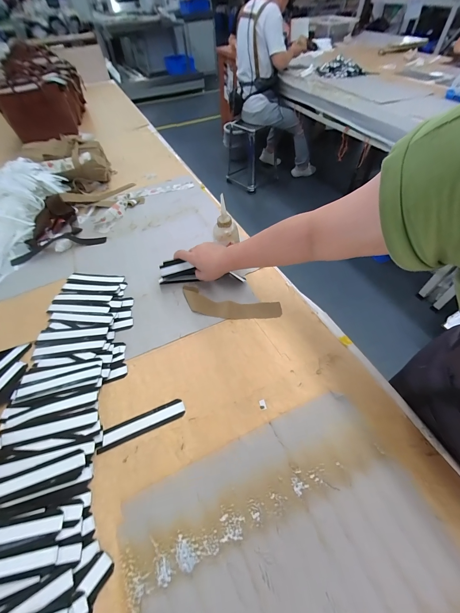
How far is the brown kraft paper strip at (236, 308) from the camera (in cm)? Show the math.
Edge pixels: (183, 294), (282, 313)
Real size ≈ 21.5 cm
Size in pixels = sqrt((282 - 183)^2 + (313 - 294)^2) = 101 px
Focal length ≈ 250 px
Distance from the camera = focal length * real size / size in pixels = 250 * 21.5 / 101 = 53.2 cm
